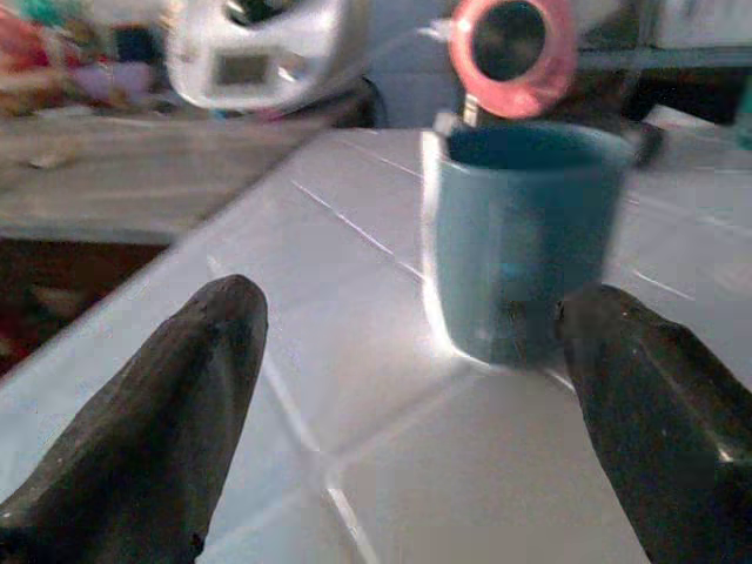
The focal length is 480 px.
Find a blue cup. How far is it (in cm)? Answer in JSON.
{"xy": [521, 199], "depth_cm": 15.8}
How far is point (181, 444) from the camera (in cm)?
6.3
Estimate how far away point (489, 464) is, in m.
0.156
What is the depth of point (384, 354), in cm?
21.1
